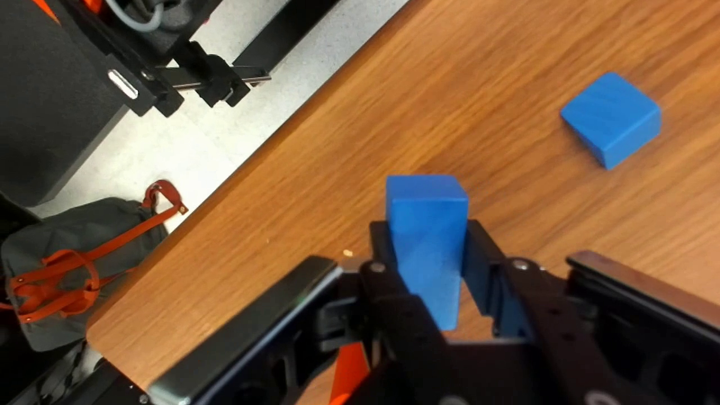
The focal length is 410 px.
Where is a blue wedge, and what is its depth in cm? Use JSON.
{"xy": [610, 116], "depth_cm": 19.1}
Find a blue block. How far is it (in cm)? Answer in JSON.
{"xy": [428, 248], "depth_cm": 16.2}
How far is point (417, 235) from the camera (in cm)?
16.0
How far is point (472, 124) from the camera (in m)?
0.21
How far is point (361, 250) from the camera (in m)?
0.24
